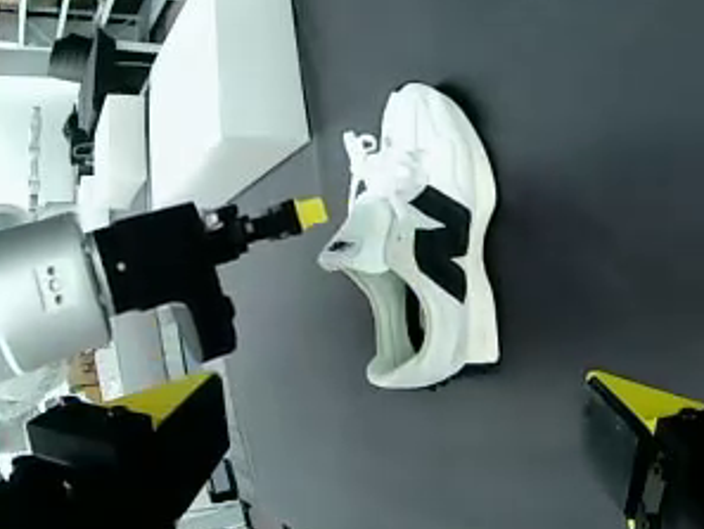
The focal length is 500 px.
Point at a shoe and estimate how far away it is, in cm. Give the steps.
Location: (420, 183)
Edges: (406, 86), (411, 387)
Size in the image = √((411 − 406)² + (387 − 86)²) = 301 px
Physical size ≈ 28.4 cm
Depth = focal length × physical size / size in the image = 500 × 28.4 / 301 = 47.2 cm
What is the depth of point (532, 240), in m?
0.43
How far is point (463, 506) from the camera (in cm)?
49.0
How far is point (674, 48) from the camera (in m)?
0.33
